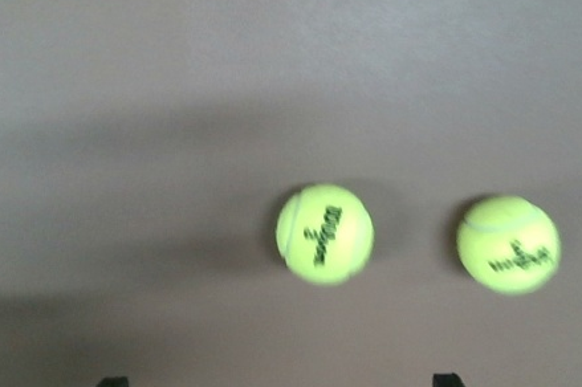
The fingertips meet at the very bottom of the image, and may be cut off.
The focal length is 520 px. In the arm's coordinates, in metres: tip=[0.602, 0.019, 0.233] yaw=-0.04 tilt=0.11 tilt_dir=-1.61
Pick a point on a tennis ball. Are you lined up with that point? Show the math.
Tennis ball: at (326, 233)
Where the gripper would land: (296, 229)
Error right in the image: about 0.019 m
Error up in the image: about -0.001 m
Image right, in the arm's axes = (cos(yaw), sin(yaw)) = (cos(-0.04), sin(-0.04)) = (0.999, -0.040)
Image up, in the arm's axes = (-sin(yaw), cos(yaw)) = (0.040, 0.999)
Move = error right * image right + error up * image up = 0.019 * (0.999, -0.040) + (-0.001) * (0.040, 0.999) = (0.019, -0.002) m
New position = tip + move = (0.602, 0.019) + (0.019, -0.002) = (0.621, 0.017) m
Length of the move = sqrt(0.019^2 + (-0.002)^2) = 0.019 m
Lined up (within 0.02 m)? 0.019 < 0.02, so yes
